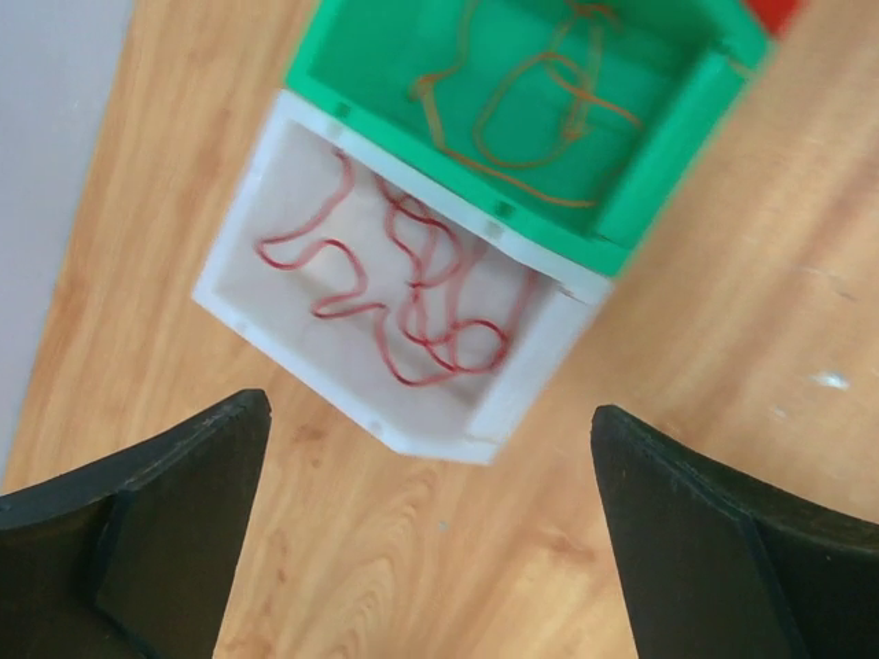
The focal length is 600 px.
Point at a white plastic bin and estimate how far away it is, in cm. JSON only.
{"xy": [451, 419], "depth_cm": 32.4}
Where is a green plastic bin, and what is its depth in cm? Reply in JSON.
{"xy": [684, 48], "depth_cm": 28.0}
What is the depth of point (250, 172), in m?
0.293
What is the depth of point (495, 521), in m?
0.365
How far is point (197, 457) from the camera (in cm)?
10.8
